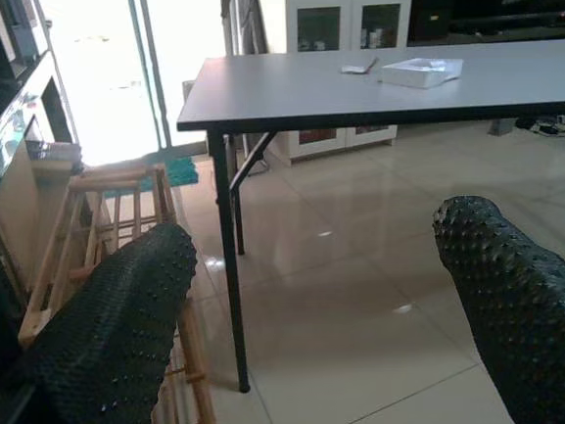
estimated depth of pixel [116, 256] (mm) = 80
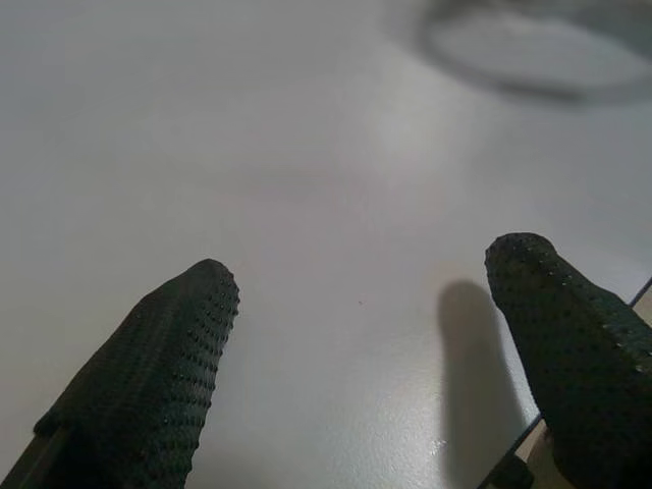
estimated depth of pixel [566, 46] (mm) = 182
